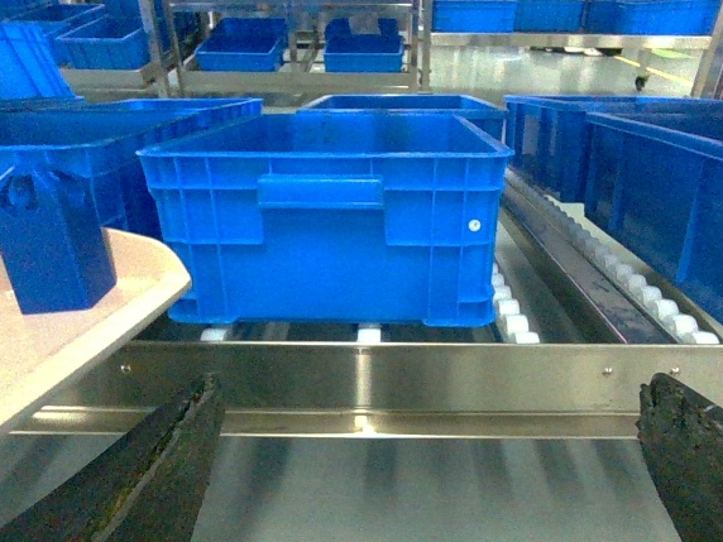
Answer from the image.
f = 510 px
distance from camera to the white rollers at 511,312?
Looks like 494 mm.
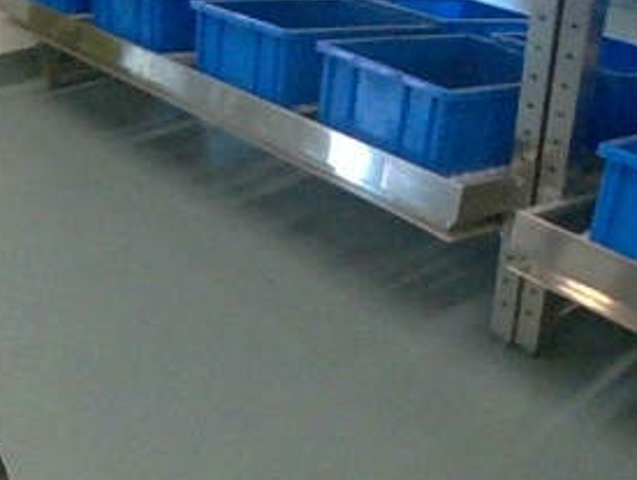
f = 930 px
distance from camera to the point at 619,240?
Looks like 1418 mm.
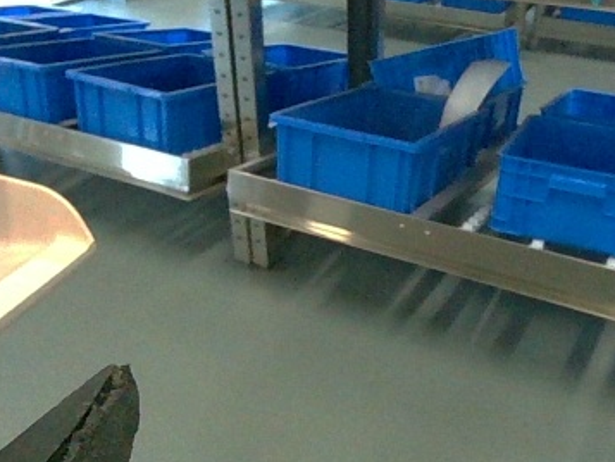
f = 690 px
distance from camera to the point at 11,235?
Looks like 349 mm.
